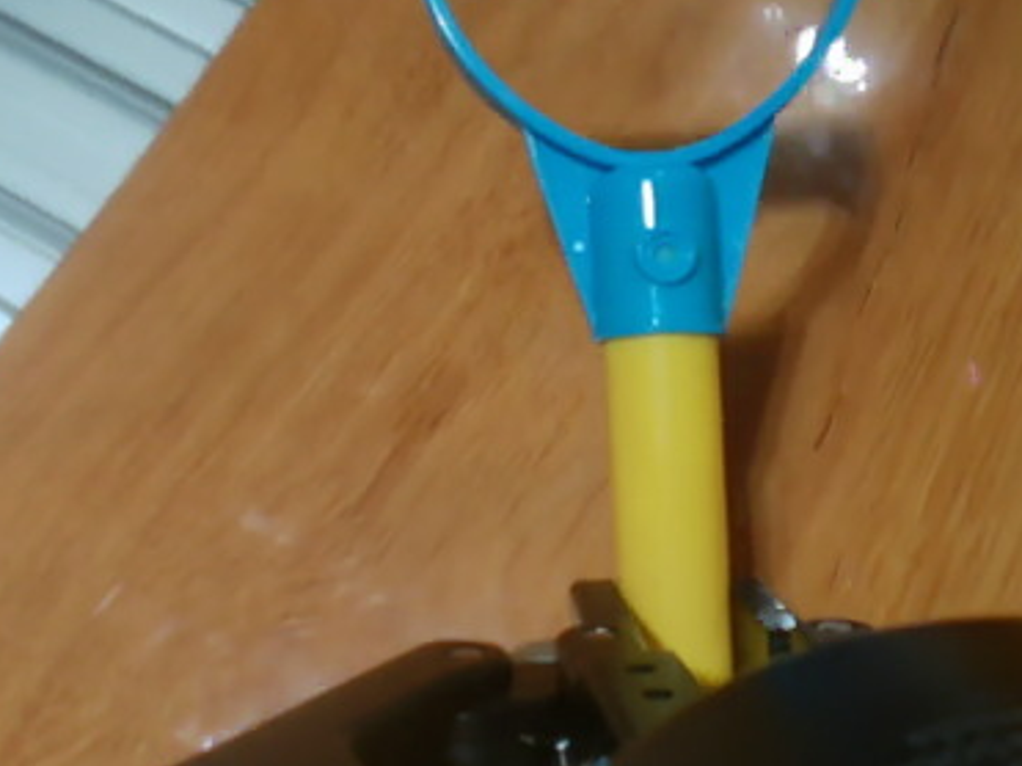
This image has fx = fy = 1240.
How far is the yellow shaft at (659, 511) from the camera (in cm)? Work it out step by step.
Actual size ~ 1.5 cm
Endpoints: (616, 514), (726, 508)
Size in the image = sqrt((726 - 616)**2 + (514 - 508)**2) = 110 px
Depth = focal length * actual size / size in the image = 1240 * 1.5 / 110 = 16.9 cm
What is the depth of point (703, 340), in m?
0.174
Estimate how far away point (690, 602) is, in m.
0.169
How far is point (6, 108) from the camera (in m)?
0.350
